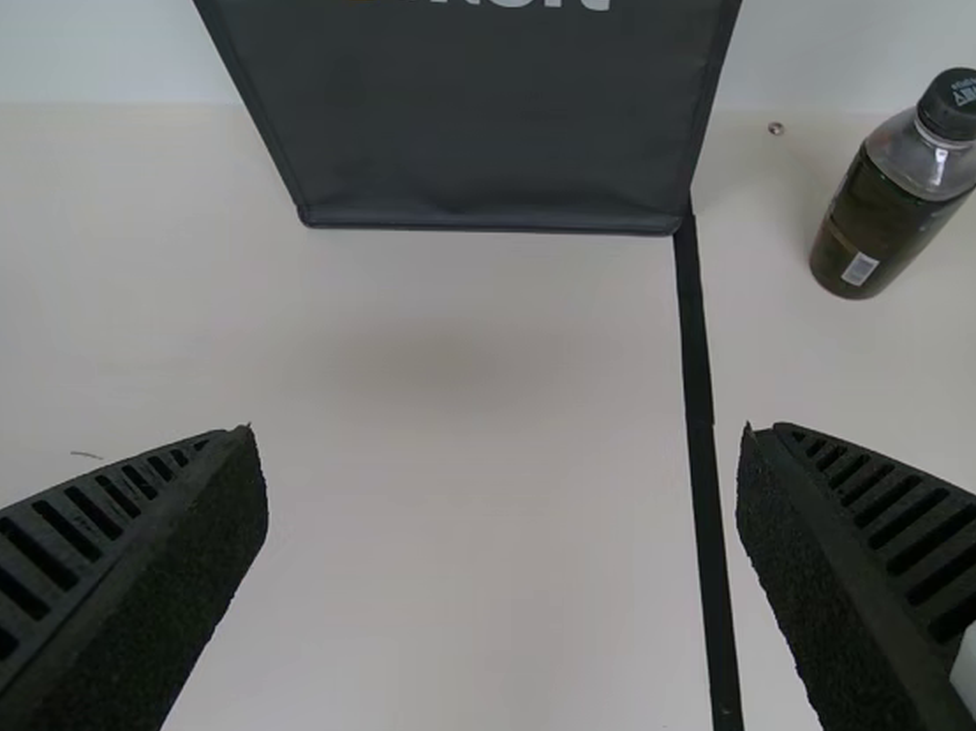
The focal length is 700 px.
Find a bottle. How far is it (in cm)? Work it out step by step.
Pixel: (924, 162)
Edges: (864, 144), (949, 218)
Size in the image = sqrt((949 - 864)**2 + (218 - 144)**2) = 113 px
True size ~ 6.9 cm
Distance from the camera = focal length * true size / size in the image = 700 * 6.9 / 113 = 42.7 cm
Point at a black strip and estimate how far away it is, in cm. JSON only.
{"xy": [687, 277], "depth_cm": 52.1}
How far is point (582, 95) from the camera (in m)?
0.425
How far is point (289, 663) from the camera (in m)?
0.403
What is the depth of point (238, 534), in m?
0.103
